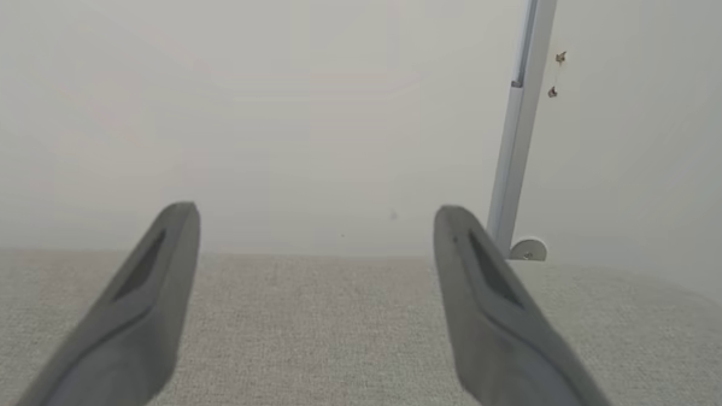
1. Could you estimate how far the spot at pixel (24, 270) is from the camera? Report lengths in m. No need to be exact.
About 0.40 m.
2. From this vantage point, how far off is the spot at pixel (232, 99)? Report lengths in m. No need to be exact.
0.55 m from the camera.
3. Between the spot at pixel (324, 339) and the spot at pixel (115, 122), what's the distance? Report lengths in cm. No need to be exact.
Somewhere around 31 cm.
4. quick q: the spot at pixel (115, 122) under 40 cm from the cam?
No.
